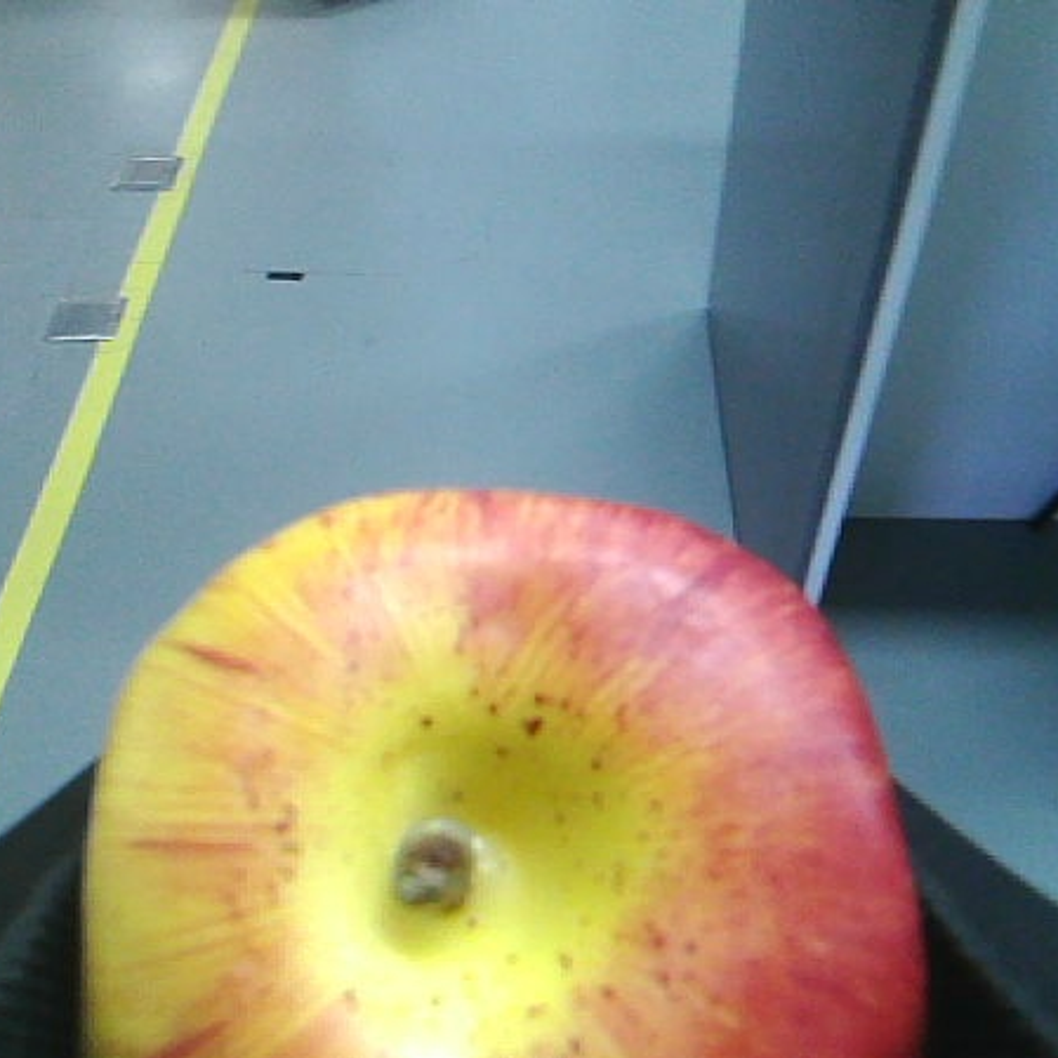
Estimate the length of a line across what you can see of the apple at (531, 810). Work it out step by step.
True size ≈ 6.2 cm
Edges: (93, 810), (894, 810)
Size in the image = 894 - 93 = 801 px
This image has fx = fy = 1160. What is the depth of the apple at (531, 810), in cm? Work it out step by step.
Distance from the camera = focal length × true size / size in the image = 1160 × 6.2 / 801 = 9.0 cm
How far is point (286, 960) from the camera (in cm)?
8.3
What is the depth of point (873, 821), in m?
0.089
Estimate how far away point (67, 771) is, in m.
1.380
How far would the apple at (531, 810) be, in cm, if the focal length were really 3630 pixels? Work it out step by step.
Distance from the camera = focal length × true size / size in the image = 3630 × 6.2 / 801 = 28.1 cm
